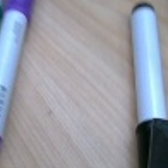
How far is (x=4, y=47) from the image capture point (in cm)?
20.0

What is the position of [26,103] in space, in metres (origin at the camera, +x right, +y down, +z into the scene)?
(-0.031, 0.011, 0.198)

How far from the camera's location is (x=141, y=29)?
8.91 inches

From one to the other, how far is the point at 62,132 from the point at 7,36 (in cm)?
6.1

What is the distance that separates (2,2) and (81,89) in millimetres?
75

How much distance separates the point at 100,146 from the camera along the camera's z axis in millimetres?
190

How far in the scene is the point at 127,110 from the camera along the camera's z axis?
0.676 feet

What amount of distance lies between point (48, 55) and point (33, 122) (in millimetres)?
47

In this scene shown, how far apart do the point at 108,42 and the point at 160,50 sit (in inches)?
1.24

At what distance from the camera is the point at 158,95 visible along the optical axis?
198 millimetres

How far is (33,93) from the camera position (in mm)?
202

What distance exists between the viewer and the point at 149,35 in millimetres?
224

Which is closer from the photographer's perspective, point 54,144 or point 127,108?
point 54,144

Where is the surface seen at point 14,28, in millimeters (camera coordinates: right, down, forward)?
(-39, -31, 209)

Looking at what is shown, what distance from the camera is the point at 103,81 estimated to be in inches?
8.48
